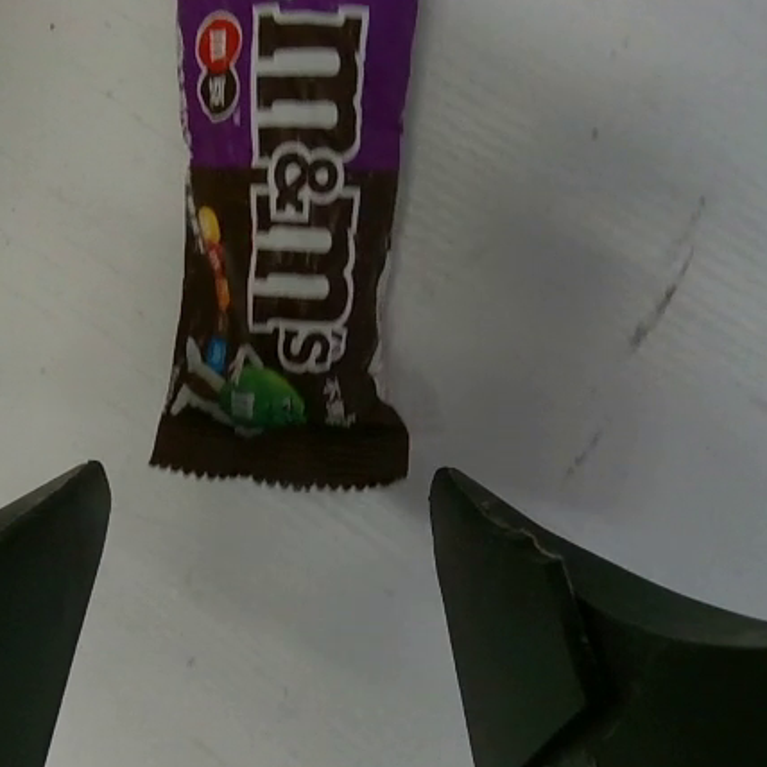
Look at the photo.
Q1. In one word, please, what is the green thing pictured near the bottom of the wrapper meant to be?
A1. Candy

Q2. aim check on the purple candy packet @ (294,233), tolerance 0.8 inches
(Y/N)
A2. N

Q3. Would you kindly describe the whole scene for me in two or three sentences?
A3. A purple and brown M&M's packet lies on a scuffed white surface, with its upper end cut off by the top of the photo. Two dark gripper fingers reach in from the lower left and lower right, and they are not holding anything.

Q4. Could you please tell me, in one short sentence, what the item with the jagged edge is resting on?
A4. It is resting on a white surface with some dark scuff marks.

